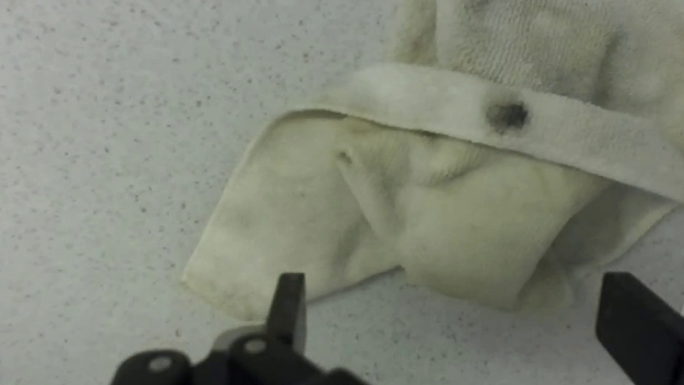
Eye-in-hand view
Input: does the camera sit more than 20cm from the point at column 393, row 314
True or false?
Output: True.
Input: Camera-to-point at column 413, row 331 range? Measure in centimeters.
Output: 30.1
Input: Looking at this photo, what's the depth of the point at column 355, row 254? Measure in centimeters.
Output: 28.2
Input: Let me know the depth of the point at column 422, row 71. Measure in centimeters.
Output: 23.1
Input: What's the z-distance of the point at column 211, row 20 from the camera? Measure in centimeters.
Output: 23.8
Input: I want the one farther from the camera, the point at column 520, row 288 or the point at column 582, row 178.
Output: point at column 520, row 288
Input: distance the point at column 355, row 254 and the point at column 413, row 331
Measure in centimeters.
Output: 5.9
